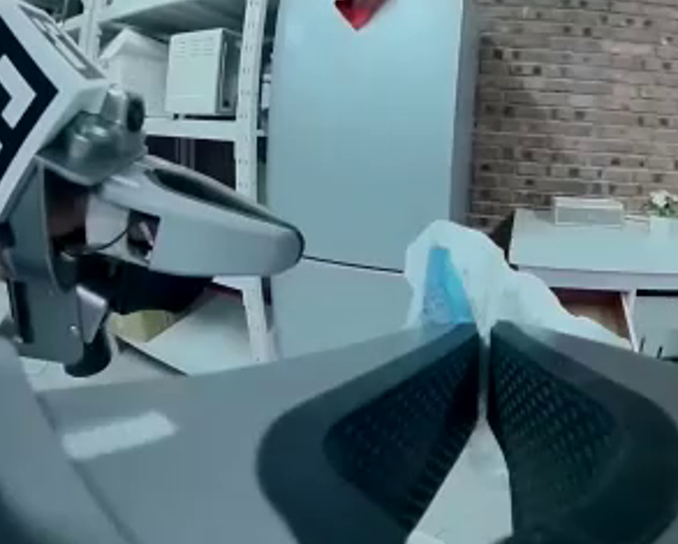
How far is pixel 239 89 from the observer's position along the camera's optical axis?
901 millimetres

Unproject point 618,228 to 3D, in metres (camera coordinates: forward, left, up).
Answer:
(0.918, -0.907, 0.090)

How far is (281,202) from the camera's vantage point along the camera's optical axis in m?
1.008

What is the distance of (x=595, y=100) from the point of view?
37.68 inches

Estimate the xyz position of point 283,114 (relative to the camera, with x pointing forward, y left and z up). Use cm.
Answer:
(91.4, 16.8, 40.1)

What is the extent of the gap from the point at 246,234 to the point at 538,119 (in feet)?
4.311

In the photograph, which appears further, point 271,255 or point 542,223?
point 542,223

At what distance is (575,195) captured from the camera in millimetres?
1135

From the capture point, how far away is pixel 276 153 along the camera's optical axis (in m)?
0.964

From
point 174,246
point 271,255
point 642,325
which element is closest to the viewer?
point 174,246

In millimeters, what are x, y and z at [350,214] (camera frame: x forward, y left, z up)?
(920, -26, 144)

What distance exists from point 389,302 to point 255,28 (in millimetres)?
803

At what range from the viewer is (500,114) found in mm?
1159

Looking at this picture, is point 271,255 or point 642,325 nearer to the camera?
point 271,255

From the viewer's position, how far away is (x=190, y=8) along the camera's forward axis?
0.998 m

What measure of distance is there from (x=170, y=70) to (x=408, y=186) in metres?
0.882

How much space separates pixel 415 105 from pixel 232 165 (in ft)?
4.339

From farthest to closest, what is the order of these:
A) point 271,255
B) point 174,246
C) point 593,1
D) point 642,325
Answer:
1. point 642,325
2. point 593,1
3. point 271,255
4. point 174,246

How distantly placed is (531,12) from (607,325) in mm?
1189

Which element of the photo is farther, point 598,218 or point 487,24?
point 487,24

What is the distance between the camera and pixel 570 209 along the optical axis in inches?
38.61

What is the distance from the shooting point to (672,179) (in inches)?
36.09

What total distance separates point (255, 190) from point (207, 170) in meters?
1.089
